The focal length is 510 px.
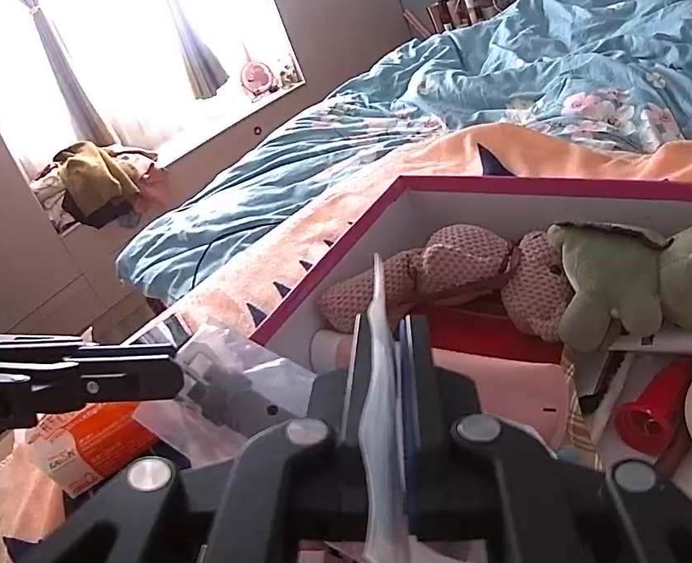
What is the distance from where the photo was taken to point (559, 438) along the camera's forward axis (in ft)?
0.841

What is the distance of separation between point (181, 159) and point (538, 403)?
2.346 meters

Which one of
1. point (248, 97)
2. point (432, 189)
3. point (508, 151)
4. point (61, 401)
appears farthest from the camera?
point (248, 97)

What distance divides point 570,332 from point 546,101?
739 millimetres

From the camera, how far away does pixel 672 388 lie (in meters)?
0.246

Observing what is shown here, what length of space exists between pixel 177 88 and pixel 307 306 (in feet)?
8.332

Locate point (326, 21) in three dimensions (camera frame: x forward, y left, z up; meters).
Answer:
(2.572, 0.131, 1.442)

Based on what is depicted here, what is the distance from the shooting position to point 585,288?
0.870ft

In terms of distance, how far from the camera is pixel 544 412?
257mm

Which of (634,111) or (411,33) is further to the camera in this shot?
(411,33)

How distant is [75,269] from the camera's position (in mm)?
2129

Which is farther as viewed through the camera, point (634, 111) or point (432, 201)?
point (634, 111)

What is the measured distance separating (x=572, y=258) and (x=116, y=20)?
2638 mm

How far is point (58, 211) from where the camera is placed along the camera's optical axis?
6.775ft

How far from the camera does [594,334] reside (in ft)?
0.867

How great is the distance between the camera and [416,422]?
0.085 meters

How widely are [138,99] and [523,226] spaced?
8.309ft

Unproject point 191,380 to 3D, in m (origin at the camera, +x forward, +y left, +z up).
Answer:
(0.222, 0.070, -0.047)

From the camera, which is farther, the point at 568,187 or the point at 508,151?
the point at 508,151

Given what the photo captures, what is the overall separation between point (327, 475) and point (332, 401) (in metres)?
0.018

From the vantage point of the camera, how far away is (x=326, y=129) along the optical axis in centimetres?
126.7

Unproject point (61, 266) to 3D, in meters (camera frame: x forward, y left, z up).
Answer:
(2.090, 1.320, 0.025)

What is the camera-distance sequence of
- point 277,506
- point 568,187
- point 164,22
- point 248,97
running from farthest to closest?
1. point 248,97
2. point 164,22
3. point 568,187
4. point 277,506
